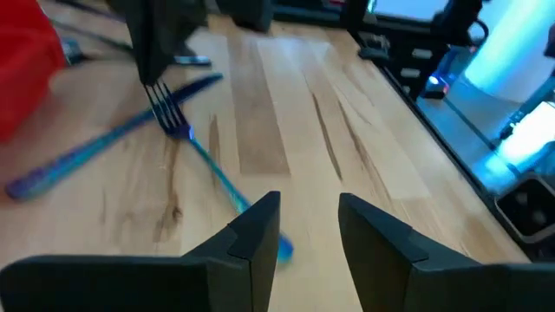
(1) If you sort the slim dark utensil at 43,178 and the fork at 176,126 by x ascending, which is at index 0, the slim dark utensil at 43,178 or the fork at 176,126?
Solution: the slim dark utensil
(2) If a gripper meant to grasp the leftmost of the slim dark utensil at 43,178 or the fork at 176,126 in the image slipped onto the other one, which did it end up grasping?
Solution: the fork
(3) A graduated filter darkens the photo progressively toward its top edge. Which of the slim dark utensil at 43,178 or the fork at 176,126 gets darkened more?
Solution: the fork
